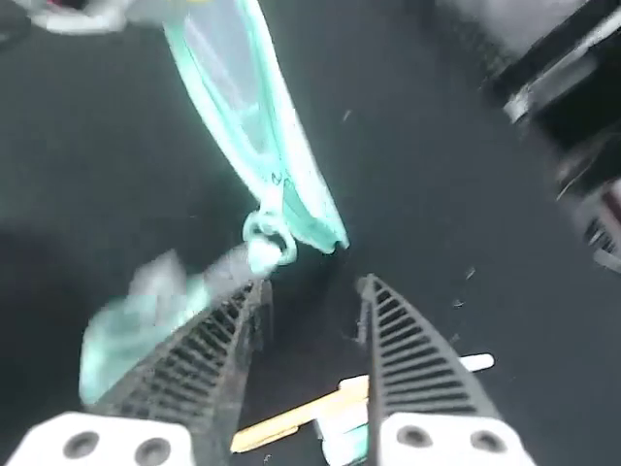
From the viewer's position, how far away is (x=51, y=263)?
28.7cm

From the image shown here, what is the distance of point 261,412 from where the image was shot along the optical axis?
304mm

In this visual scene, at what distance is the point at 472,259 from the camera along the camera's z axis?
39.7cm

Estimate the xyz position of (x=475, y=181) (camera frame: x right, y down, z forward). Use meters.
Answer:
(0.156, -0.051, 0.428)

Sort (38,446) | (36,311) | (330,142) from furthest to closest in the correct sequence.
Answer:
(330,142) > (36,311) > (38,446)

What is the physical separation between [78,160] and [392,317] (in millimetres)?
287

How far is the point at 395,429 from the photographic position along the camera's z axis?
0.075 metres

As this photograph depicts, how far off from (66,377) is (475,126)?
0.414 meters

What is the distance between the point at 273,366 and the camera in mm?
316

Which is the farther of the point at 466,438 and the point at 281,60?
the point at 281,60

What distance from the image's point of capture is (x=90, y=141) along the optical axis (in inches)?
12.64

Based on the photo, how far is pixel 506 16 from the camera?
1.676ft

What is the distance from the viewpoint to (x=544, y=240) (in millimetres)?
434

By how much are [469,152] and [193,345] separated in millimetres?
393

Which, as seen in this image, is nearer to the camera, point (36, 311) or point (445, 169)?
point (36, 311)

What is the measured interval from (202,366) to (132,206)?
0.250 metres

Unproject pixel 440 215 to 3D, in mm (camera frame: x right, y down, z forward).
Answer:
(113, -17, 400)

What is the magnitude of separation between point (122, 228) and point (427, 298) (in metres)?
0.245

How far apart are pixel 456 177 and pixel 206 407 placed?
1.248 feet

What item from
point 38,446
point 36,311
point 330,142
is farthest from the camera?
point 330,142

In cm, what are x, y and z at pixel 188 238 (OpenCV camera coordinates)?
(-9.4, 0.4, 32.2)

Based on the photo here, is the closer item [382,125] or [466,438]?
[466,438]

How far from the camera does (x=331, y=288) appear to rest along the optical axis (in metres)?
0.347
